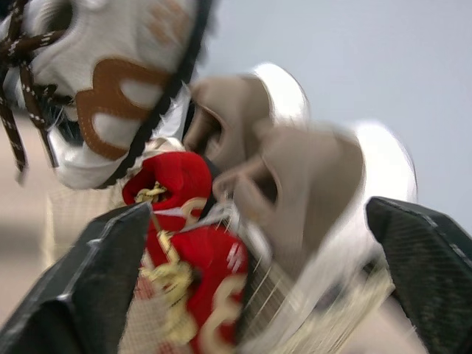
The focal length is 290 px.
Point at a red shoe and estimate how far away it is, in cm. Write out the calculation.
Position in the image: (181, 173)
Opposite edges: (142, 165), (203, 207)
Span in pixels = sqrt((203 - 142)^2 + (207 - 165)^2) = 74 px
True span ≈ 6.6 cm
Depth = focal length * true span / span in pixels = 290 * 6.6 / 74 = 25.9 cm
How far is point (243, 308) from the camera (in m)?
0.206
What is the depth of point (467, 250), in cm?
6.2
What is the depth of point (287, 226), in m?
0.205
